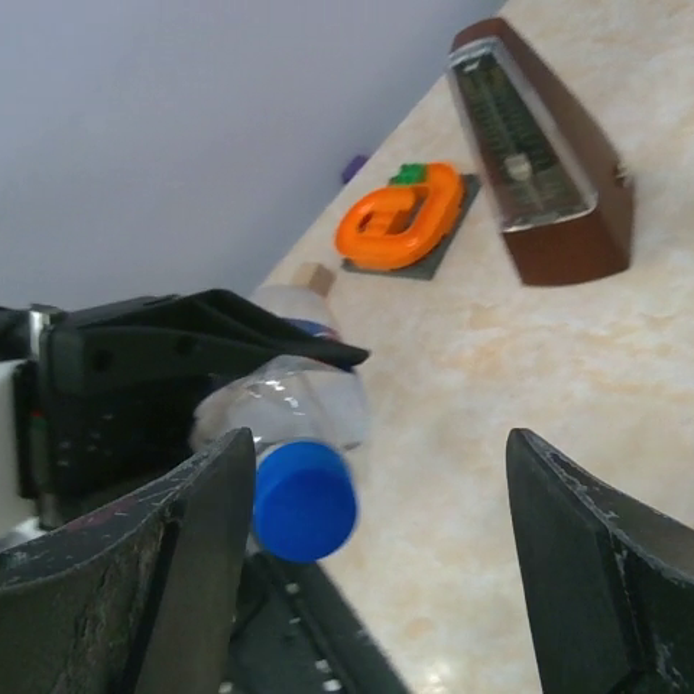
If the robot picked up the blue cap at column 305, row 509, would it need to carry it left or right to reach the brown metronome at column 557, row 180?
Right
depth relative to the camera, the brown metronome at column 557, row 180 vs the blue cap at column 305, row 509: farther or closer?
Farther
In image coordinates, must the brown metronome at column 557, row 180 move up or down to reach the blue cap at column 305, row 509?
Down
